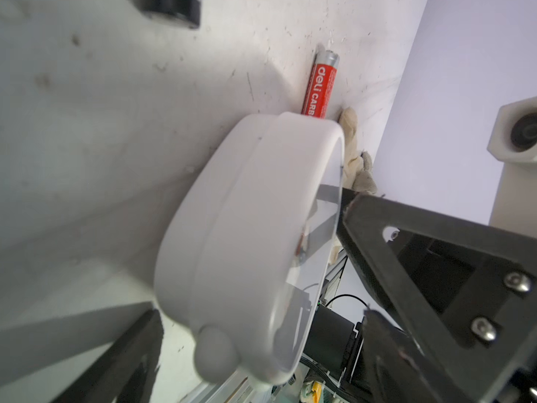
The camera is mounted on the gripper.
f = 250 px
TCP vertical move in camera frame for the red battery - Up.
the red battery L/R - Right.
